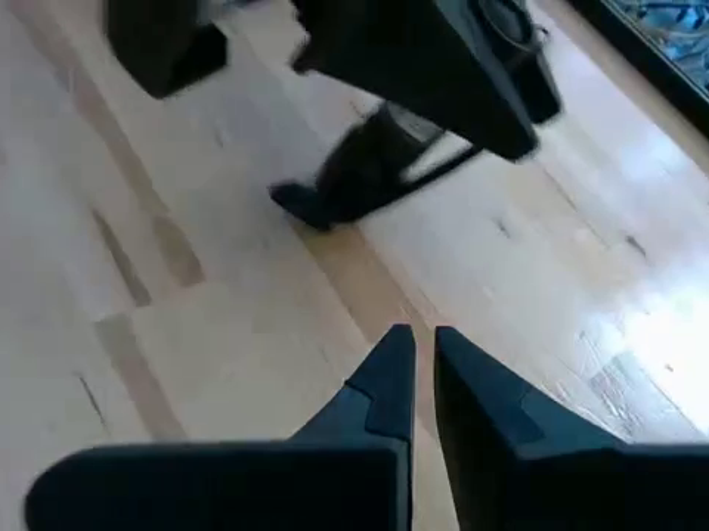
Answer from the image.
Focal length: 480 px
pixel 154,292-pixel 457,480 closer to camera:
Pixel 457,480.
pixel 297,182 range from camera:
23.2 cm.
distance camera to pixel 53,145:
20.2 cm.
